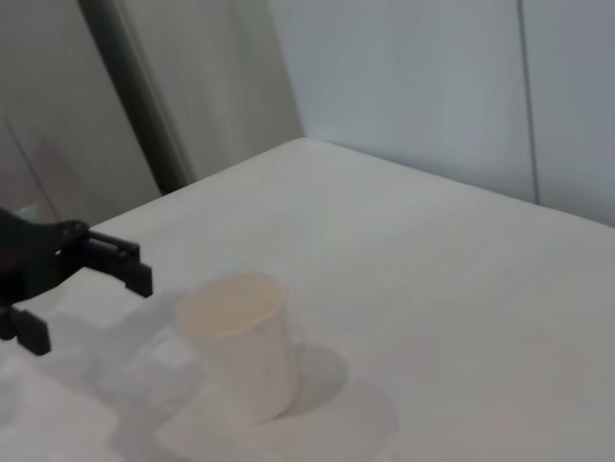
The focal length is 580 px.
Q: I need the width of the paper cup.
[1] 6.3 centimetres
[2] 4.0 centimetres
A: [1]
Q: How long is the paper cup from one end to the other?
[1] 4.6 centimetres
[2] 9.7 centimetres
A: [2]
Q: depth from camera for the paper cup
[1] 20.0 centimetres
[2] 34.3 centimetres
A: [2]
